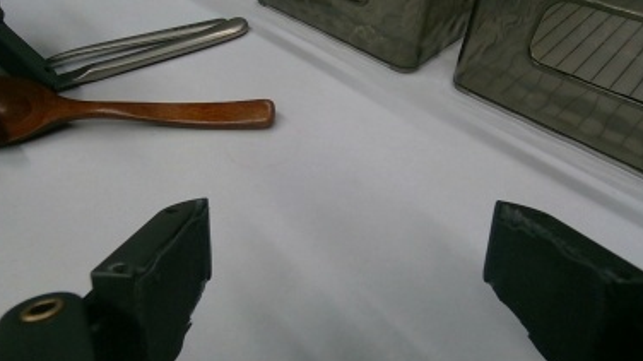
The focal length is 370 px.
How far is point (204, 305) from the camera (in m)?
0.14
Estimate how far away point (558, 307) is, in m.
0.07
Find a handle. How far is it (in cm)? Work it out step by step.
Pixel: (247, 113)
Opposite edges: (72, 113), (274, 113)
Size in pixels = 274 - 72 = 202 px
Physical size: about 10.9 cm
Depth = focal length * physical size / size in pixels = 370 * 10.9 / 202 = 20.0 cm
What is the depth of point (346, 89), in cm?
21.6
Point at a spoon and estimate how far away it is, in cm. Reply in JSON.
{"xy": [5, 108], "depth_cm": 18.7}
